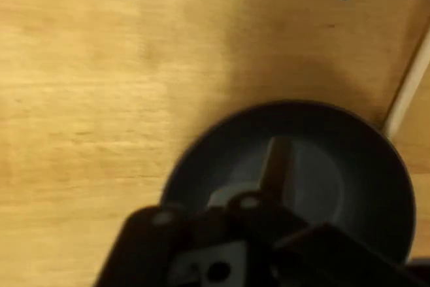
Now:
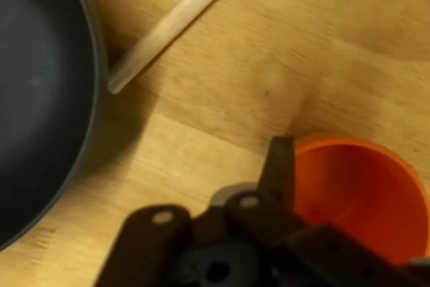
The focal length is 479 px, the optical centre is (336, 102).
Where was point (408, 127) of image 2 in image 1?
out of view
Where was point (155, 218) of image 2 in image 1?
on the gripper
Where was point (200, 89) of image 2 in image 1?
[420, 149]
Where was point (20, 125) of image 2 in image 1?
[329, 215]
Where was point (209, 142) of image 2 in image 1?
out of view
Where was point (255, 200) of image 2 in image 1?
on the gripper
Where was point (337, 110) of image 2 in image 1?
out of view
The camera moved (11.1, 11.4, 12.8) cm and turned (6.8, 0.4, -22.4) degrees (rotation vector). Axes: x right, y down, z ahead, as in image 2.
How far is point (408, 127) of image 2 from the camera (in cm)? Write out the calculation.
Match in image 1: out of view, so can't triangulate
Depth by eye ≈ 27.8 cm
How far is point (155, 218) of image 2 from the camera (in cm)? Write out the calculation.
Match in image 1: it moves with the camera, so can't triangulate
Depth by eye ≈ 10.5 cm
